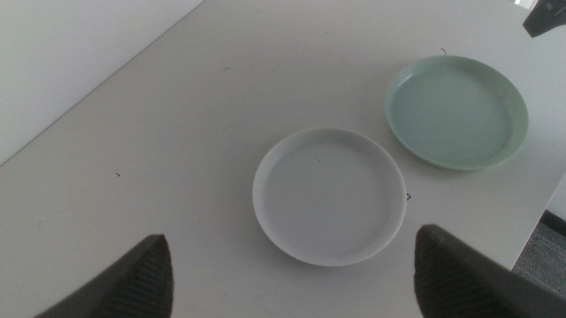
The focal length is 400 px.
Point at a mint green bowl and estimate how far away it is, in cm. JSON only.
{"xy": [456, 114], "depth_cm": 56.3}
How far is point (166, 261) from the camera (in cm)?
11.5
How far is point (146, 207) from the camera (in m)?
0.534
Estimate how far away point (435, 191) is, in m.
0.509
